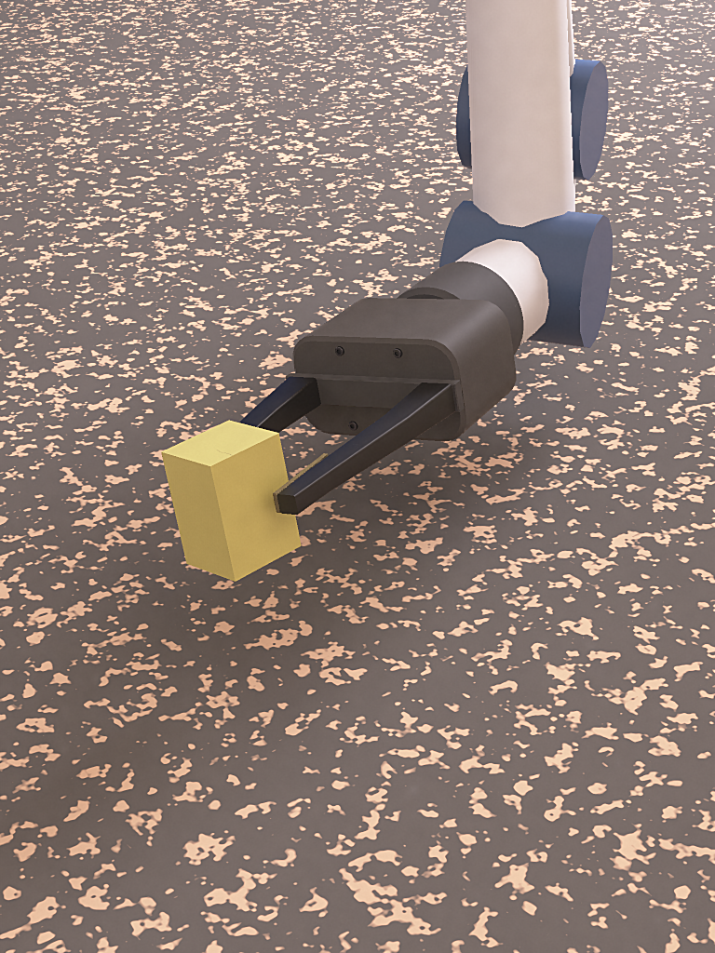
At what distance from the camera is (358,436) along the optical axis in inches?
31.35

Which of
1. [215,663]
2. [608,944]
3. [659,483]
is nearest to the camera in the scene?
[608,944]

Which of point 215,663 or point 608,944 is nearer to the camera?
point 608,944

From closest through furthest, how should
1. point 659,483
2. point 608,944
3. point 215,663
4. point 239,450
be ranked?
point 608,944
point 239,450
point 215,663
point 659,483

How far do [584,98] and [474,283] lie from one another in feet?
0.808

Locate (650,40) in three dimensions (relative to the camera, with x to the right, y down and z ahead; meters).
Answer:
(0.302, -0.449, 1.764)

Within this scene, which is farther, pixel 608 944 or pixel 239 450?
pixel 239 450

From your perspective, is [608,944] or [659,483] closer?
[608,944]

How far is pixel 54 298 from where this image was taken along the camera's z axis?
119.6 cm

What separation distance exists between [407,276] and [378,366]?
1.205 ft

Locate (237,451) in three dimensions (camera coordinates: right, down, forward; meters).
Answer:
(-0.052, -0.011, 0.742)

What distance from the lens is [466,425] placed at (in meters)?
0.852

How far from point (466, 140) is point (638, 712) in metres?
0.498

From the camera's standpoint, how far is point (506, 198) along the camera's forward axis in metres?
0.977

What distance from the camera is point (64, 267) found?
4.091 feet

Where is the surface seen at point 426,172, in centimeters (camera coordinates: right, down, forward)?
(5.7, -25.1, 141.4)

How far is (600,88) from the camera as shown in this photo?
3.720 feet

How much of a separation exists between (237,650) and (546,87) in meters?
0.385

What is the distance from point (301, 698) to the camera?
30.53 inches

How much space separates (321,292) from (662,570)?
0.414 m

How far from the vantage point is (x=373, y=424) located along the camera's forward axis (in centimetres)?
80.5

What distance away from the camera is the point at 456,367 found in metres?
0.837

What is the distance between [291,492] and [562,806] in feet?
0.582
